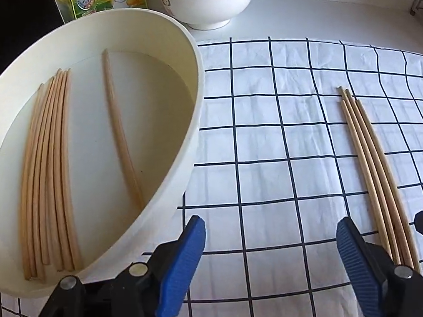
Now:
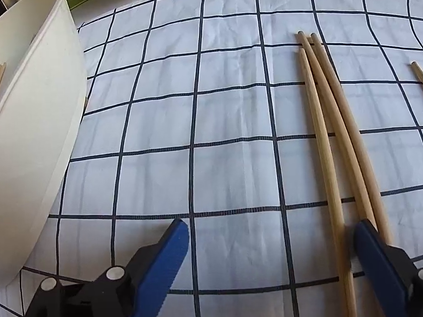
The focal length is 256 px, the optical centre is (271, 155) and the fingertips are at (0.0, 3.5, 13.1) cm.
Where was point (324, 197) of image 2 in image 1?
[366, 190]
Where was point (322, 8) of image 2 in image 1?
[351, 68]
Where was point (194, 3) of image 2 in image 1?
[265, 53]
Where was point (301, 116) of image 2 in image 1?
[348, 145]
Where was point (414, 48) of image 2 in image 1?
[407, 98]
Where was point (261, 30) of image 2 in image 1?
[314, 82]
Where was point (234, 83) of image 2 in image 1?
[305, 120]
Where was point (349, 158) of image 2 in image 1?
[377, 170]
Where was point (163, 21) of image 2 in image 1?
[241, 64]
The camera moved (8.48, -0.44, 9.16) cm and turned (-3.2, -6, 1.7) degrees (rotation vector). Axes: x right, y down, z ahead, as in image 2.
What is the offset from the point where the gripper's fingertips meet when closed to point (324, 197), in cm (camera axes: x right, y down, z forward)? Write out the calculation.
In image 1: (366, 190)
Lens distortion: too large to triangulate
Depth by eye ≈ 12.7 cm
Right of the camera = (x − centre x) × depth ÷ focal length = (324 − 271) × 12.7 ÷ 256 = 2.6 cm
Down from the camera = (y − centre y) × depth ÷ focal length = (197 − 155) × 12.7 ÷ 256 = 2.1 cm
Offset = (right, down, depth) − fingertips = (2.6, 2.1, 12.7) − (0.0, 3.5, 13.1) = (2.6, -1.4, -0.4) cm
Would closing now pinch that exact spot? maybe
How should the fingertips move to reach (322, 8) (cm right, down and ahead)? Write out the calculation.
In image 1: (351, 68)
Lens distortion: significant, but it mostly cancels in the depth
Without the rotation = (351, 68) rotated by (3.2, 6, -1.7) degrees = (381, 45)
Parallax in x = 381 − 322 = 59 px
Pixels from centre = 381 − 271 = 110 px
Depth = (focal length × move right − pixels from centre × move ahead) ÷ parallax = (256 × 8.48 − 110 × 9.16) ÷ 59 = (2170.88 − 1007.6) ÷ 59 = 1163.28 ÷ 59 = 19.7 cm
Right of the camera ≈ 4.5 cm
Down from the camera ≈ -13.0 cm
Offset = (right, down, depth) − fingertips = (4.5, -13.0, 19.7) − (0.0, 3.5, 13.1) = (4.5, -16.5, 6.6) cm
Would closing now pinch that exact spot? no
